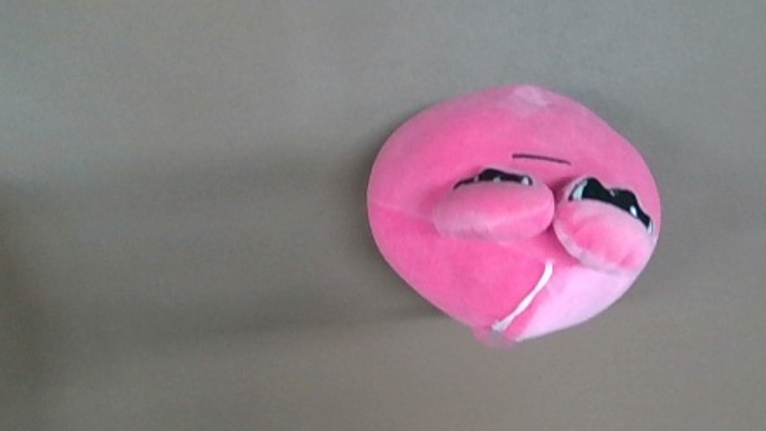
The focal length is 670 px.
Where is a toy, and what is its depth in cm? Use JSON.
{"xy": [516, 207], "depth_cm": 32.2}
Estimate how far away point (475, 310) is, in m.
0.404
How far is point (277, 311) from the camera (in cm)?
52.4
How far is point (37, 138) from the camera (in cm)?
48.4
